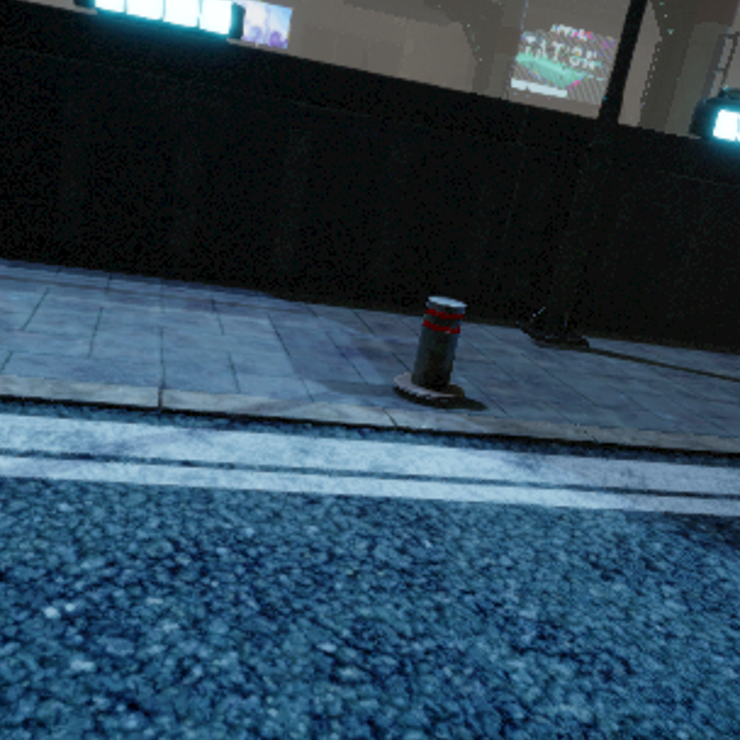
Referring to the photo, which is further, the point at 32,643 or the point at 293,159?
the point at 293,159

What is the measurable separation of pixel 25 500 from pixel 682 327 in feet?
23.9

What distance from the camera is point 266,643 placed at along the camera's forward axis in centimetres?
224

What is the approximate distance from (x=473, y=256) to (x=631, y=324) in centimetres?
196

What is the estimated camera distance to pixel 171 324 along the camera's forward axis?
545 cm

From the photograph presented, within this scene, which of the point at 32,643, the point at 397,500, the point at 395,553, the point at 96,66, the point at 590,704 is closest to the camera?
the point at 32,643

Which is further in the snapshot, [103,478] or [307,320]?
[307,320]

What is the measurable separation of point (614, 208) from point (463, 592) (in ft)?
19.5

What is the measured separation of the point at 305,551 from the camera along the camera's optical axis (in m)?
2.80

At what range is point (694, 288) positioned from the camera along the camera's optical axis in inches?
326

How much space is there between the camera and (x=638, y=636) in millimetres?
2658

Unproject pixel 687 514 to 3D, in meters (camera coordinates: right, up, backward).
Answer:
(1.54, -0.71, -3.80)

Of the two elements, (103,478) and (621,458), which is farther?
(621,458)

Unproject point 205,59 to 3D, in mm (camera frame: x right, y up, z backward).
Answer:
(-1378, 2562, -6582)

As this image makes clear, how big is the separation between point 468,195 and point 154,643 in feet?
19.4

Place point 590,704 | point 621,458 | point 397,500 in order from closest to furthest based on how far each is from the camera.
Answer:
1. point 590,704
2. point 397,500
3. point 621,458

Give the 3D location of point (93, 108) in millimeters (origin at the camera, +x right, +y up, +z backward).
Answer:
(-2240, 2095, -6340)

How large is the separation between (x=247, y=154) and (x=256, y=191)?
31 centimetres

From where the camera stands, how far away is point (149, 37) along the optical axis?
6427mm

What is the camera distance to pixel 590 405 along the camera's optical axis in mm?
5393

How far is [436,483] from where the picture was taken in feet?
11.9

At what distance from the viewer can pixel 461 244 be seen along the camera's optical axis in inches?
295

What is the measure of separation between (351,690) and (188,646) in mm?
479
